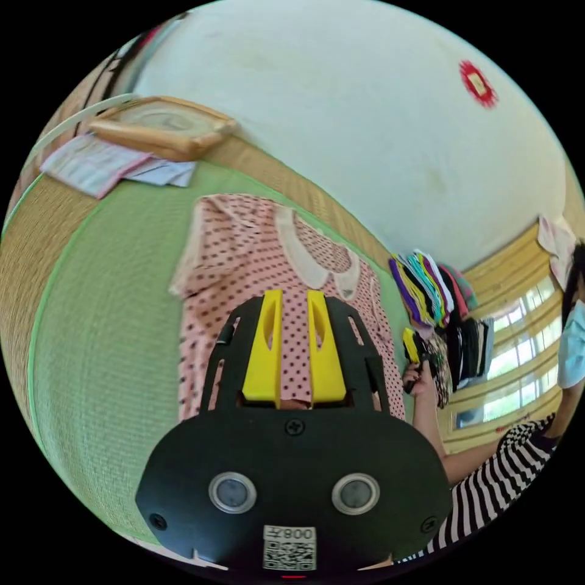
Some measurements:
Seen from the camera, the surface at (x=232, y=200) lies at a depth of 14.3 inches.
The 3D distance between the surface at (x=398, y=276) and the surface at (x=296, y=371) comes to 42.3 inches.
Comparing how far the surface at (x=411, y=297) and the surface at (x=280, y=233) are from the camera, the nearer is the surface at (x=280, y=233).
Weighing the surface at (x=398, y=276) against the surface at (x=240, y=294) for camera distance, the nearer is the surface at (x=240, y=294).
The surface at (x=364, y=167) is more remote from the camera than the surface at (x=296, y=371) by 16.8 inches.
